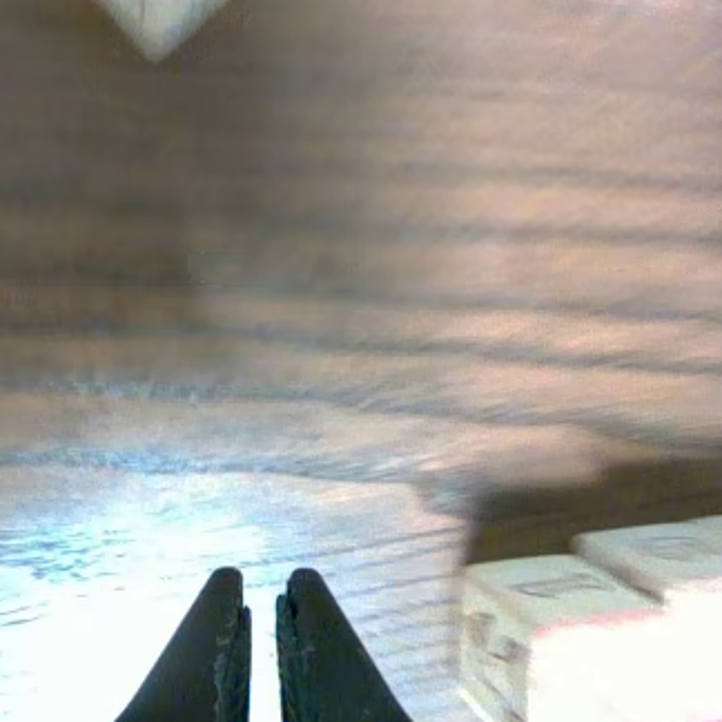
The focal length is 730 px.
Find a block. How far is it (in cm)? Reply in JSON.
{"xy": [560, 685], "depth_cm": 13.1}
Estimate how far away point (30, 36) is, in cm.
12.4
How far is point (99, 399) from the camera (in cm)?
13.4
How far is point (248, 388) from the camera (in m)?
0.141
